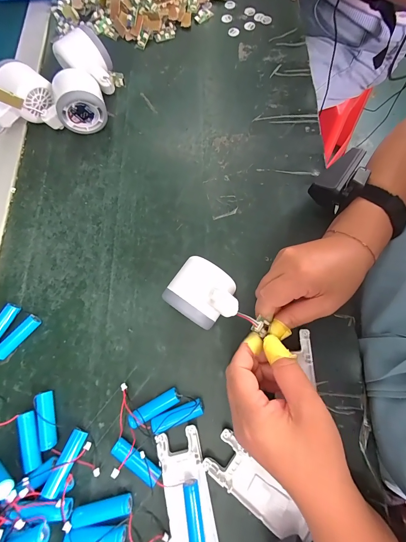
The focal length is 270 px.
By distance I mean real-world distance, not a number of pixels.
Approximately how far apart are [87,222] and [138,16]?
0.338m

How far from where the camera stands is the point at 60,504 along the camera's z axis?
24.7 cm

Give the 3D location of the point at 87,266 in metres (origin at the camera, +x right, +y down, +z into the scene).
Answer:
(-0.136, -0.007, 0.325)

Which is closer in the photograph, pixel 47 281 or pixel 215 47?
pixel 47 281

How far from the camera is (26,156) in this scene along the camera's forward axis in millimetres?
367

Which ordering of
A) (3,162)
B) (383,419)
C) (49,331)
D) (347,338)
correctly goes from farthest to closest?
1. (3,162)
2. (49,331)
3. (347,338)
4. (383,419)

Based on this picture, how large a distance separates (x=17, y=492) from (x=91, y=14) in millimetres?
620

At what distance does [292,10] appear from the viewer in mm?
385

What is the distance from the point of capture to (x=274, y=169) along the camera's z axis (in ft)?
1.080

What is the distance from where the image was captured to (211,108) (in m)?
0.361

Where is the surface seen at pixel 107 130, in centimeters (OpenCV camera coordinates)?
(-13.2, -19.8, 36.6)

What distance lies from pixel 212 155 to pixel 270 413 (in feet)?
0.978

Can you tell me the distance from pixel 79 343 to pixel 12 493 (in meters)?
0.125

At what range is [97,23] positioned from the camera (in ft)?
1.325

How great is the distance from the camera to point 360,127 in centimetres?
100.4

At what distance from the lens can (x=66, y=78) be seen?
0.331m

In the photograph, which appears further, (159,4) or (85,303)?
(159,4)

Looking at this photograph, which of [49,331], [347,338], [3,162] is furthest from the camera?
[3,162]

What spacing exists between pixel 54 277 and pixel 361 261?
1.090 feet

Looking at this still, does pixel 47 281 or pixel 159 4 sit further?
pixel 159 4

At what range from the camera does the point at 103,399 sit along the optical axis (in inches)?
11.41

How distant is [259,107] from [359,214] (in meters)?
0.207

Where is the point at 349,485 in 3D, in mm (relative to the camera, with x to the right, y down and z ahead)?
(100, 144, 187)
